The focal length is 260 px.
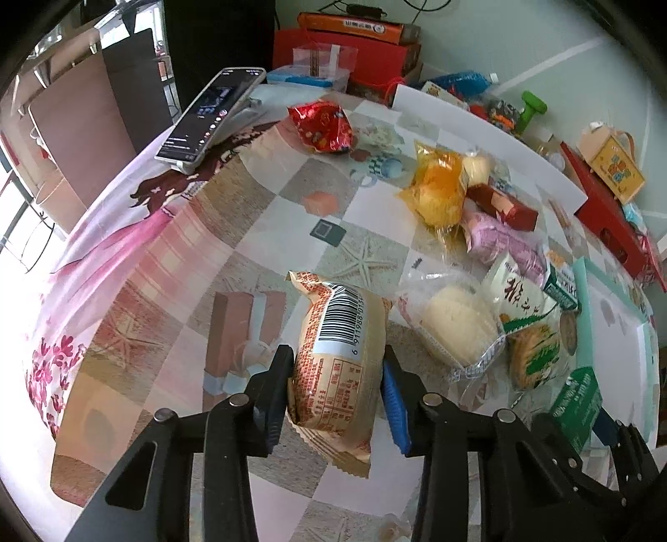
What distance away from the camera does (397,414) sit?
0.254ft

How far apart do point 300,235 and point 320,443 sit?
0.152m

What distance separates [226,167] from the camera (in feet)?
0.585

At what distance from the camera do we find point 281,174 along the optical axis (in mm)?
223

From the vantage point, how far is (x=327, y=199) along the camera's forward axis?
219 mm

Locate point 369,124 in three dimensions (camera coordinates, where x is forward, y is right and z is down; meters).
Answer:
(0.287, 0.049, -0.214)

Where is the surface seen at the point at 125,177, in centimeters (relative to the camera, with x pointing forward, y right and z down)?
(21.1, -24.8, -13.1)

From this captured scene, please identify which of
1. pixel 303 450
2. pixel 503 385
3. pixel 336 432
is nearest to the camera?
pixel 336 432

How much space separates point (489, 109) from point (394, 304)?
604mm

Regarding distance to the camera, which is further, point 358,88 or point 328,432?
point 358,88

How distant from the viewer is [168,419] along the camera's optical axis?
2.46 inches

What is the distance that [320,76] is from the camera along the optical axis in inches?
14.22

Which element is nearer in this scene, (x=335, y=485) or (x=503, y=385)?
(x=335, y=485)

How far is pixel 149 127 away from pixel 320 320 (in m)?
0.661

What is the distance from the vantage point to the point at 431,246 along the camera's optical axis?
8.20 inches

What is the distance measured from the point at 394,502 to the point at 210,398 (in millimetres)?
139

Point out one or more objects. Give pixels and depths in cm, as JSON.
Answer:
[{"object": "bun bag", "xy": [455, 330], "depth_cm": 13.9}, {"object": "table", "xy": [176, 267], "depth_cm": 15.0}, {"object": "orange pack", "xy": [339, 353], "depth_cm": 9.4}]

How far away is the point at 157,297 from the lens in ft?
0.457
